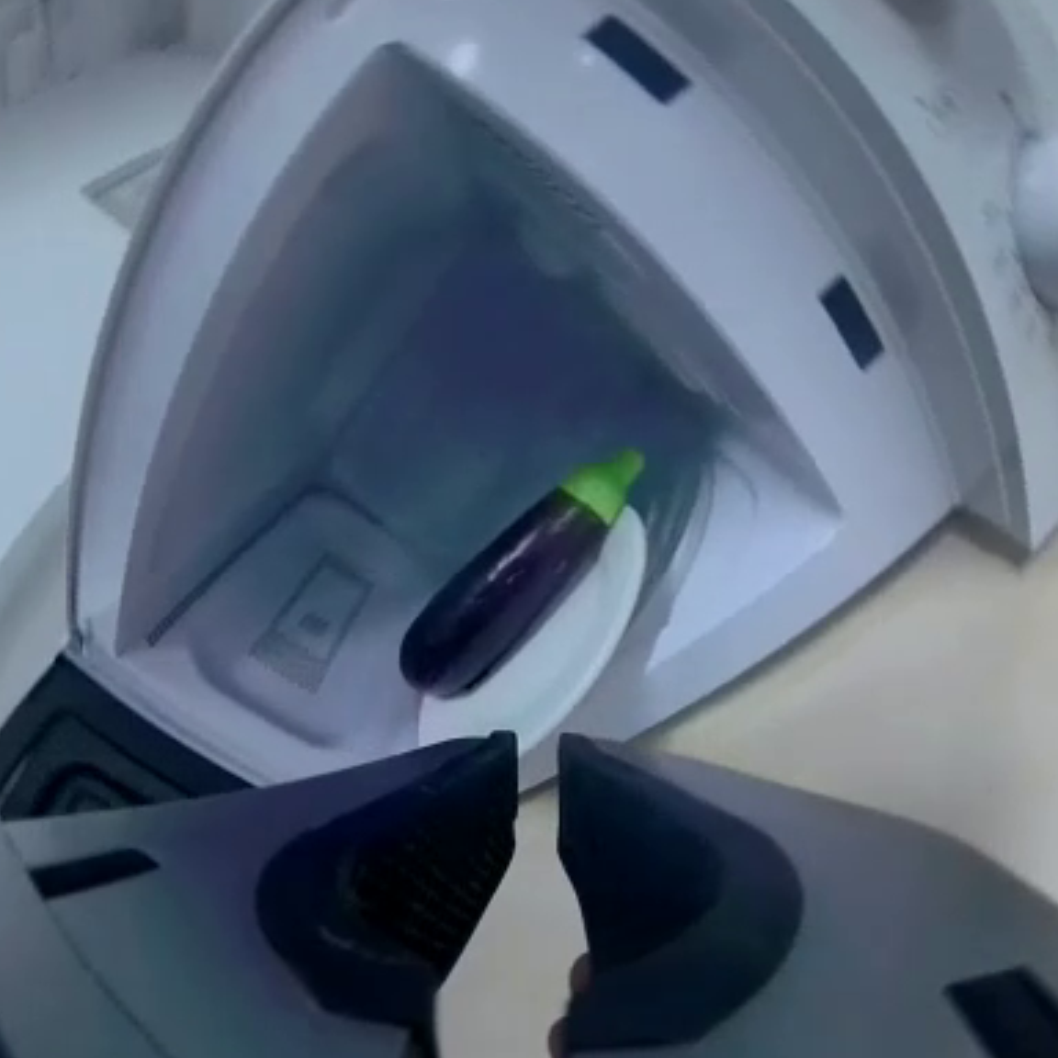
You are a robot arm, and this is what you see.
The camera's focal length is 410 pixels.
Operator: Give your best guess for how wide the eggplant is.
A. 4.1cm
B. 5.9cm
Robot: A
Operator: depth from camera for the eggplant
A. 18.3cm
B. 10.5cm
C. 31.9cm
Robot: A
Operator: I need the length of the eggplant.
A. 16.0cm
B. 9.9cm
C. 25.9cm
Robot: A
